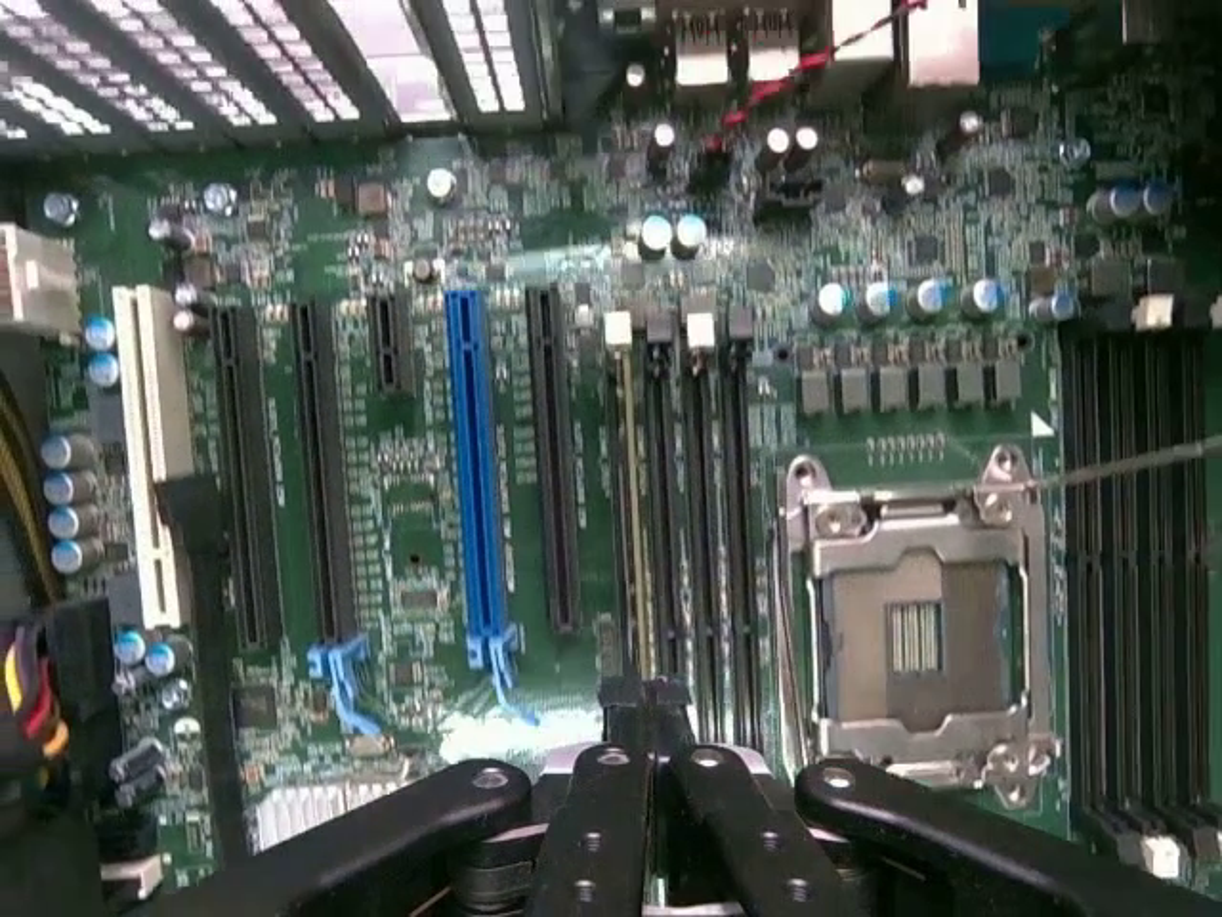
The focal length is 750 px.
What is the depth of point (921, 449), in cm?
20.8
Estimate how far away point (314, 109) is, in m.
0.18
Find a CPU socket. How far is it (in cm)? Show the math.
Location: (927, 577)
Endpoints: (809, 638), (1047, 624)
Size in pixels = √((1047 − 809)² + (638 − 624)²) = 238 px
True size ≈ 6.8 cm
Depth = focal length × true size / size in pixels = 750 × 6.8 / 238 = 21.4 cm
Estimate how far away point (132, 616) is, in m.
0.20
